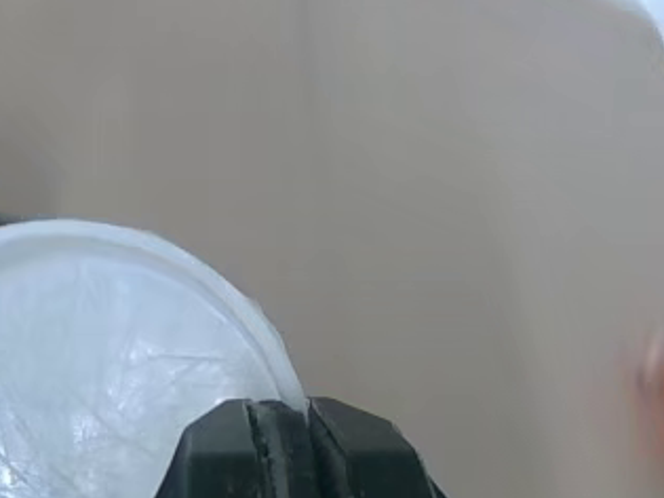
Q: Is the surface at (135, 62) nearer the camera than the surface at (72, 165), or is it the reverse? Reply in plain English.
A: Of the surface at (135, 62) and the surface at (72, 165), nearest the camera position is the surface at (72, 165).
Q: Measure how far the surface at (3, 326) and the surface at (95, 420) are from each other. [inches] Reply in plain English.
A: A string stretched from the surface at (3, 326) to the surface at (95, 420) would measure 0.7 inches.
Q: Is it more than 7 inches from the camera to the surface at (3, 326)?
A: no
Q: How far into the scene is the surface at (102, 461), counting from the camera (inches)? Reply in plain English.
A: Measured from the camera, the surface at (102, 461) is 4.2 inches away.
Q: what is distance of the surface at (83, 176) to the camera
[inches] Reply in plain English.
A: In camera coordinates, the surface at (83, 176) has a depth of 14.5 inches.
Q: i need the depth for the surface at (95, 420)
[inches] Reply in plain English.
A: In this image, the depth of the surface at (95, 420) is roughly 4.2 inches.
